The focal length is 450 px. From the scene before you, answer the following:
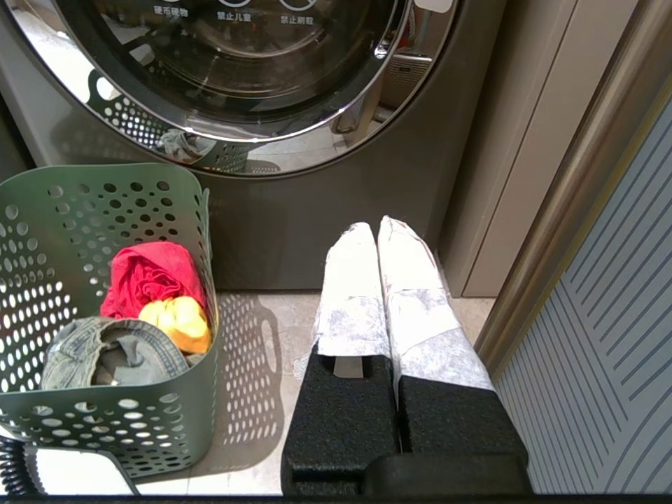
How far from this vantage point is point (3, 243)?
1.912 ft

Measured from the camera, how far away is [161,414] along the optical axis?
468mm

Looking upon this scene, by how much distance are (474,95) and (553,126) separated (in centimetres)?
11.9

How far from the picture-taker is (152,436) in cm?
50.9

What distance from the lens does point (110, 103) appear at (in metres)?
0.58

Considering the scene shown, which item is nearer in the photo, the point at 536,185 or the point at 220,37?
the point at 220,37

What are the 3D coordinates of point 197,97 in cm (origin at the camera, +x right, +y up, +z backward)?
(-18.3, 20.4, -59.5)

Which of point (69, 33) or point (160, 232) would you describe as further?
point (160, 232)

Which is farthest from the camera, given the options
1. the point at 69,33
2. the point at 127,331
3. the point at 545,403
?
the point at 127,331

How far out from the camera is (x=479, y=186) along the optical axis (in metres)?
0.74

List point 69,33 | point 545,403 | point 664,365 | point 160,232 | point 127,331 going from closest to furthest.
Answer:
point 664,365
point 545,403
point 69,33
point 127,331
point 160,232

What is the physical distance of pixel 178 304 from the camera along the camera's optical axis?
0.70 m

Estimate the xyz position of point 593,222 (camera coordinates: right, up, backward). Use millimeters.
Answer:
(196, 23, -341)

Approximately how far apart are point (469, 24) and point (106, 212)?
57.9 cm

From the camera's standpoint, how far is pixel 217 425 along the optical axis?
702 mm

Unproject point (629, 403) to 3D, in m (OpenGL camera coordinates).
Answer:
(0.204, -0.105, -0.310)

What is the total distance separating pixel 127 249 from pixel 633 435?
67.8cm

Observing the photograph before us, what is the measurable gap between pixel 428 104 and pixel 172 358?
1.586 feet

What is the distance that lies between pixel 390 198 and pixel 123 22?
17.12 inches

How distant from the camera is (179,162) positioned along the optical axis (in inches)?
25.66

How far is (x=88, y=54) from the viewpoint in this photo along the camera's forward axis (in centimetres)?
53.5

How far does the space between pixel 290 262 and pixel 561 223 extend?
1.771 feet
